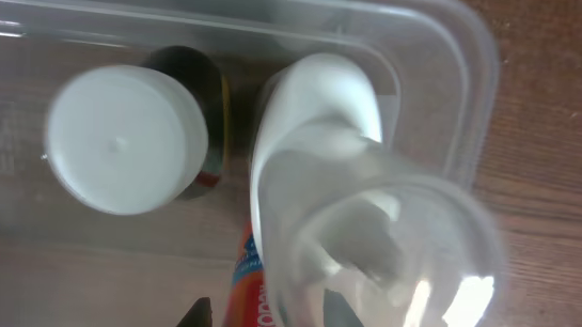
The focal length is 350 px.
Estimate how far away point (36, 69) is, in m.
0.174
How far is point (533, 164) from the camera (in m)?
0.186
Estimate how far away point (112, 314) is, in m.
0.215
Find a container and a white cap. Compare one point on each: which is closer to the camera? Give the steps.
Container: pixel (57, 286), depth ≈ 20.9 cm
White cap: pixel (126, 136), depth ≈ 6.7 cm
Compare the depths: 6.7 < 20.9
Closer: white cap
